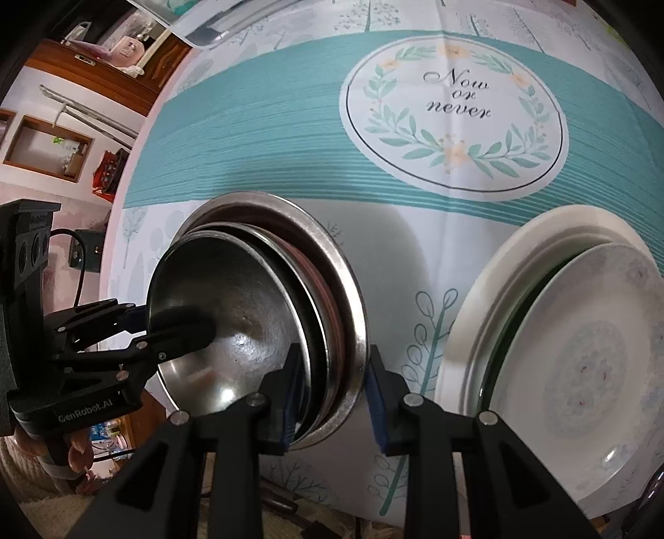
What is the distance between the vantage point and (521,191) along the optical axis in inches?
5.00

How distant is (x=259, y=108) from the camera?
8.29 inches

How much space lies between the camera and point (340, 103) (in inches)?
7.00

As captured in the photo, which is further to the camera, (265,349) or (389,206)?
(389,206)

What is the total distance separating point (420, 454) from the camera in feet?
0.17

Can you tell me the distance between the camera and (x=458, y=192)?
0.471ft

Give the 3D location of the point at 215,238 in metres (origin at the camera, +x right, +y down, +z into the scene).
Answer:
(-0.056, -0.023, 0.110)

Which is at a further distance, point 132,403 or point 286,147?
point 286,147

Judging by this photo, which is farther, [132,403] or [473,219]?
[473,219]

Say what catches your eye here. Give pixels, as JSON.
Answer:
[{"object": "pale plates", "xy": [581, 365]}]

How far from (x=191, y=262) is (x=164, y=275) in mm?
23

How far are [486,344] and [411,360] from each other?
4.9 centimetres

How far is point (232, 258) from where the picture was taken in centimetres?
12.3

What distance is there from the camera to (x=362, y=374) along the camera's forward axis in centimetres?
10.5

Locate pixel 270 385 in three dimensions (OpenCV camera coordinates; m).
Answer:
(-0.023, 0.037, 0.086)

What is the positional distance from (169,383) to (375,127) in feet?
0.78

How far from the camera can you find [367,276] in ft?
0.53

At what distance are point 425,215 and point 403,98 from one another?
107mm
